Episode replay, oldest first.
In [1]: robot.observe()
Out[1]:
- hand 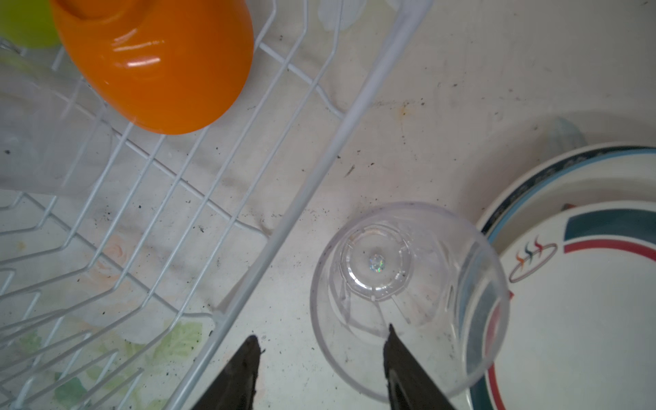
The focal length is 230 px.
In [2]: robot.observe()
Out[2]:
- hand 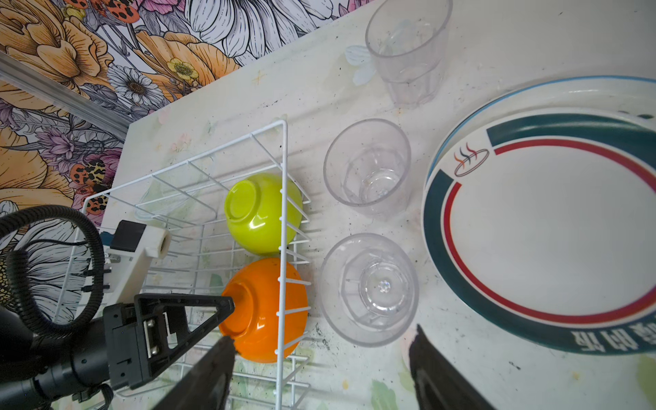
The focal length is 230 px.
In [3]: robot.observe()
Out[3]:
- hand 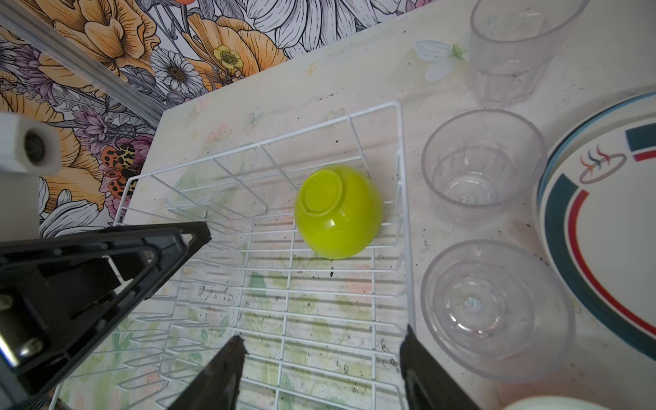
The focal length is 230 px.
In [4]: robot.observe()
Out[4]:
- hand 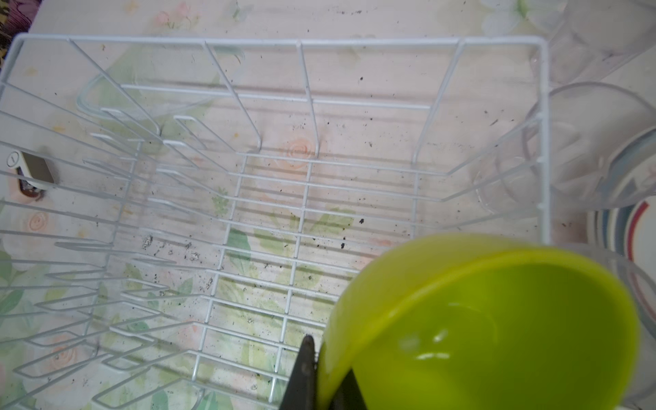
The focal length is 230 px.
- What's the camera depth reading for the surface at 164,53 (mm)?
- 344 millimeters
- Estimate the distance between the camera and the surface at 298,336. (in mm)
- 241 millimeters
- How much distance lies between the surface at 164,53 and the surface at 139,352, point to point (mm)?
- 383 millimeters
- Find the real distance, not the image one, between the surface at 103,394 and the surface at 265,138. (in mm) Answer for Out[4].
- 334 millimeters
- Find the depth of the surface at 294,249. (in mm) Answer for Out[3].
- 331 millimeters
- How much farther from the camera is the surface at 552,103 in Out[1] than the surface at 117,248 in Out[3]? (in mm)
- 59 millimeters
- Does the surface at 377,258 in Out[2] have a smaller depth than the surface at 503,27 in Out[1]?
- nope
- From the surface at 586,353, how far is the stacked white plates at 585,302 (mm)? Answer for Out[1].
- 32 millimeters
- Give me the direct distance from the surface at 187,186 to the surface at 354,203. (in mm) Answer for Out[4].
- 212 millimeters
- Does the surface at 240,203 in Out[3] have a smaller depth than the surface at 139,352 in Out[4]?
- nope
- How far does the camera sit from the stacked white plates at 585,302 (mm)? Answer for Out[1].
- 147 millimeters
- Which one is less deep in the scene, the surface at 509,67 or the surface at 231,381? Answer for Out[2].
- the surface at 509,67
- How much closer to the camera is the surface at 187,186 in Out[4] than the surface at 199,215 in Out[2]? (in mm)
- 152 millimeters
